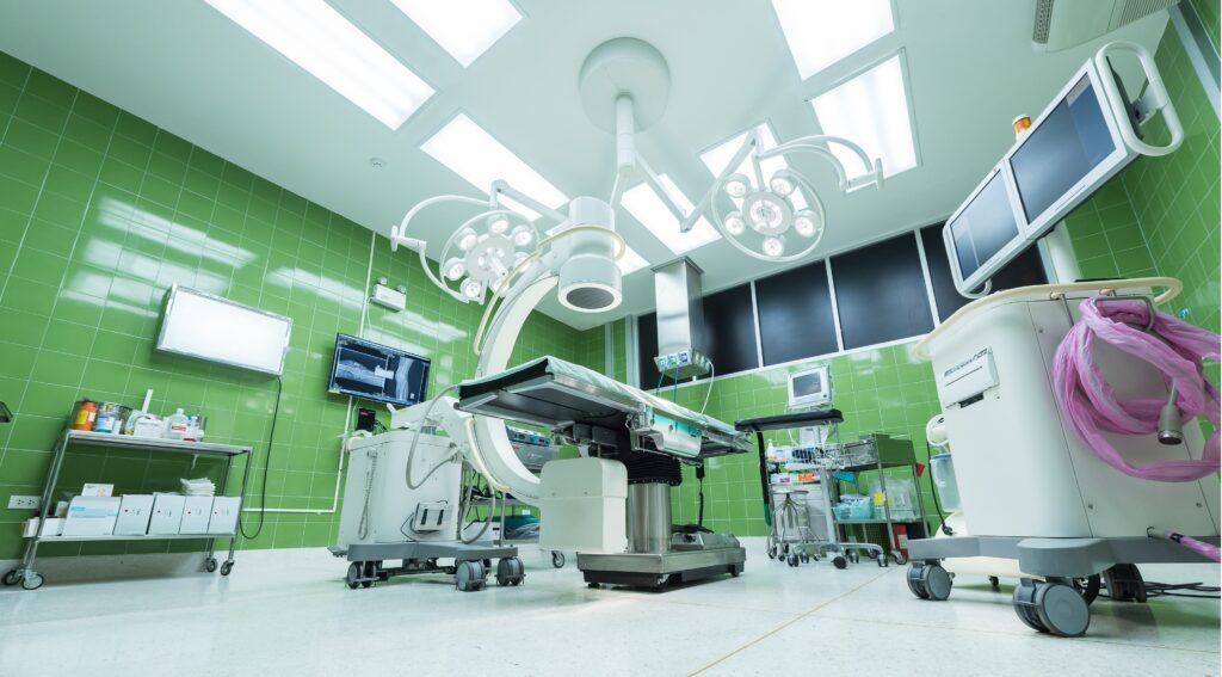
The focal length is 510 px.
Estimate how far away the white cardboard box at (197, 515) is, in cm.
311.3
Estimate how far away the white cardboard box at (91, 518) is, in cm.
279.3
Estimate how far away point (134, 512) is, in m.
2.90
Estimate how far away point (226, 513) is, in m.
3.22
